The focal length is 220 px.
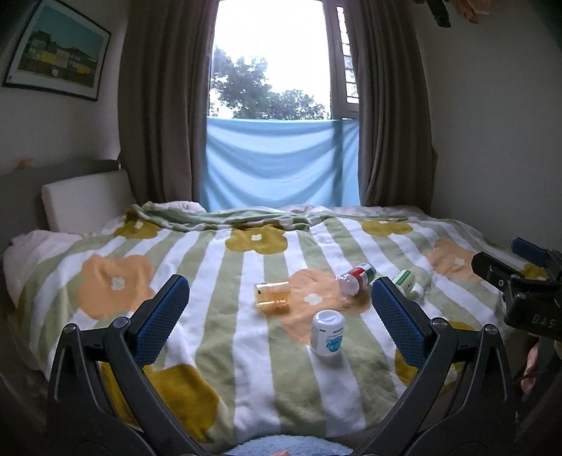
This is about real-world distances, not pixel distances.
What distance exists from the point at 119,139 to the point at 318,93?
1.382m

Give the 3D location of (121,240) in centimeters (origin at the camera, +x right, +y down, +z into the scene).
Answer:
(-61.8, 9.5, 66.6)

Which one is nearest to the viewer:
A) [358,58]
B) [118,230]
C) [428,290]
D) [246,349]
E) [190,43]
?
[246,349]

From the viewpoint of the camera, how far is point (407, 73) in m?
1.079

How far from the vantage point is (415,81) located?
3.624 feet

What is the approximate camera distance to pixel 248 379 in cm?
28.1

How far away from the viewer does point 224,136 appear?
4.259 ft

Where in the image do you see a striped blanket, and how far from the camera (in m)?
[224,350], 0.334 m

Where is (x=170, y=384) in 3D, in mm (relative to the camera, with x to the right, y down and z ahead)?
(-184, 281, 240)

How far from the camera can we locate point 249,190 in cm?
140.2

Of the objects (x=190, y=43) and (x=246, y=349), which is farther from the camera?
(x=190, y=43)

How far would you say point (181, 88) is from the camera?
0.991 meters

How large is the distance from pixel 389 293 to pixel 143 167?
1.396 meters

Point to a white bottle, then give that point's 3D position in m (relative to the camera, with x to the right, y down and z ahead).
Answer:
(327, 333), at (0.079, 0.203, 0.330)

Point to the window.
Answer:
[272, 59]

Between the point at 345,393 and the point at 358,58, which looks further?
the point at 358,58

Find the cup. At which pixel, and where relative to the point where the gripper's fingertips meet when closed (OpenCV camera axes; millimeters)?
(273,294), offset (-19, 146, 345)

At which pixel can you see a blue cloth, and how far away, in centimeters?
(281,161), 138.5 centimeters

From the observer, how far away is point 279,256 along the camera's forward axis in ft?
2.383

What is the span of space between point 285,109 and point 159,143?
2.748 feet

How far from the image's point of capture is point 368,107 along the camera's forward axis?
118.5cm

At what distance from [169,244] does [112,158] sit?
88.6 centimetres
